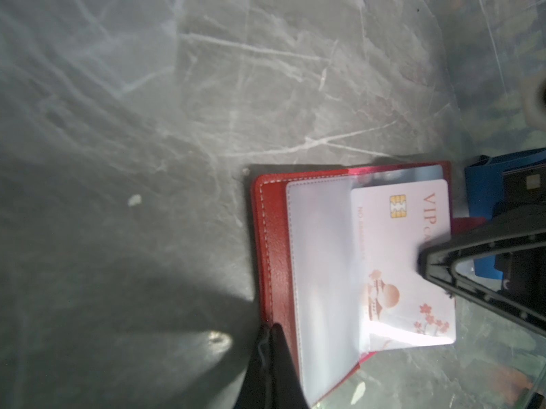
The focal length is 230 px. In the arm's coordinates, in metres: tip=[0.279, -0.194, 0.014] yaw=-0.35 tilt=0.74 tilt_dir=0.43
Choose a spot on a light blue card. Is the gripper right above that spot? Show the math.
Light blue card: at (415, 173)
Going straight down, the gripper lands at: (273, 330)
Offset right in the picture ≈ 0.083 m
Offset up in the picture ≈ 0.067 m
Picture right, in the arm's axes = (cos(yaw), sin(yaw)) = (cos(-0.35), sin(-0.35)) = (0.939, -0.343)
Picture up, in the arm's axes = (-sin(yaw), cos(yaw)) = (0.343, 0.939)
Move = offset right × picture right + offset up × picture up = 0.083 × (0.939, -0.343) + 0.067 × (0.343, 0.939) = (0.101, 0.034) m
New position = tip + move = (0.279, -0.194) + (0.101, 0.034) = (0.380, -0.160) m
Length of the move = √(0.101² + 0.034²) = 0.107 m
Lined up (within 0.02 m)? 0.107 ≥ 0.02, so no
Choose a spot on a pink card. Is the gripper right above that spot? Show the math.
Pink card: at (394, 265)
Going straight down, the gripper lands at: (273, 330)
Offset right in the picture ≈ 0.067 m
Offset up in the picture ≈ 0.020 m
Picture right, in the arm's axes = (cos(yaw), sin(yaw)) = (cos(-0.35), sin(-0.35)) = (0.939, -0.343)
Picture up, in the arm's axes = (-sin(yaw), cos(yaw)) = (0.343, 0.939)
Move = offset right × picture right + offset up × picture up = 0.067 × (0.939, -0.343) + 0.020 × (0.343, 0.939) = (0.070, -0.004) m
New position = tip + move = (0.279, -0.194) + (0.070, -0.004) = (0.349, -0.198) m
Length of the move = √(0.070² + (-0.004)²) = 0.070 m
Lined up (within 0.02 m)? 0.070 ≥ 0.02, so no
